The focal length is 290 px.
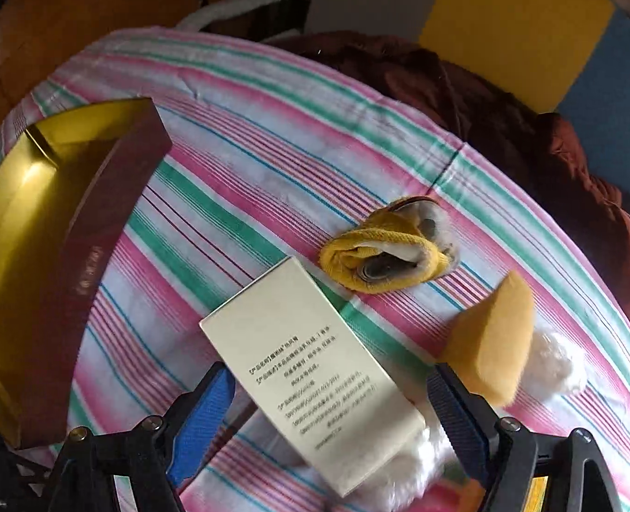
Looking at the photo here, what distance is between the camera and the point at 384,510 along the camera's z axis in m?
0.104

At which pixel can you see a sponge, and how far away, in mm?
(490, 341), 120 mm

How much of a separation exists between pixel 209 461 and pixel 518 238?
0.293 meters

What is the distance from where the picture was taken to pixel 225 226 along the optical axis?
0.632ft

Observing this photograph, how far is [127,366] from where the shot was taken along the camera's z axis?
149 millimetres

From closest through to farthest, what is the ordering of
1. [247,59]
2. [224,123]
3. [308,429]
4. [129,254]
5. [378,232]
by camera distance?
[308,429] < [378,232] < [129,254] < [224,123] < [247,59]

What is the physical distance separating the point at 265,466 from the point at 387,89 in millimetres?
496

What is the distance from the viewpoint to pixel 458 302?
0.592 ft

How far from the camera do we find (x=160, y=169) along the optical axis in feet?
0.700

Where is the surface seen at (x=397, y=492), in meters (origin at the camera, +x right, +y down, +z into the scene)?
(0.042, 0.124, 0.108)

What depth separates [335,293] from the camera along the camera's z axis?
17.7 centimetres

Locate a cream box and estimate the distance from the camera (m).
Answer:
(311, 378), 0.108 m

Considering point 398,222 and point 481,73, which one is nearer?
point 398,222

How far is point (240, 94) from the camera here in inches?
10.13

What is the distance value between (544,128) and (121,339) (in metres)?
0.672

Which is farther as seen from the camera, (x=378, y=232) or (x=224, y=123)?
(x=224, y=123)

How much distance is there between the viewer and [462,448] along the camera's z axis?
0.222ft

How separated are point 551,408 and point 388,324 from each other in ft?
0.557

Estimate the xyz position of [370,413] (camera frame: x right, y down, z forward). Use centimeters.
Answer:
(2.3, 6.5, 10.5)
